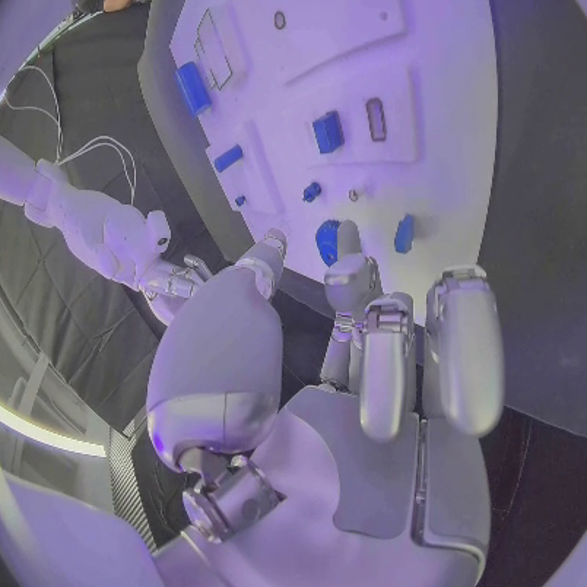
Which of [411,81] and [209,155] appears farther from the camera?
[209,155]

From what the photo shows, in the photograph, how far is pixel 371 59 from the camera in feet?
0.272

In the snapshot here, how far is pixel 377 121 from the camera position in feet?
0.339

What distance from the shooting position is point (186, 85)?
0.188 m

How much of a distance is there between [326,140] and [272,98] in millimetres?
83

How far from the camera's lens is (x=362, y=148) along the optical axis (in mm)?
124

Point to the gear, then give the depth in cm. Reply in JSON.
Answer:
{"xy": [326, 240], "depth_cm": 21.5}

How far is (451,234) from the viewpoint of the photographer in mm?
118

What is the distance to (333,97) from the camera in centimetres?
11.3

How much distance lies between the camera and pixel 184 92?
194mm

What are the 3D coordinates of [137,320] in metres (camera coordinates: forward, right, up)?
(0.947, -0.886, -0.134)

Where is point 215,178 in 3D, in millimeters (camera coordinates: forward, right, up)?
(380, -170, 191)

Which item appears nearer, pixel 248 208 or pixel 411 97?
pixel 411 97

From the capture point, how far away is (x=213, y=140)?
0.917 feet

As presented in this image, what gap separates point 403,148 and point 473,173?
48 mm

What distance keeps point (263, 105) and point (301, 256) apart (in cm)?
18.5

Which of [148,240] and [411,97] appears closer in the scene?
[411,97]

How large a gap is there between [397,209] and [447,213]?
4.1cm
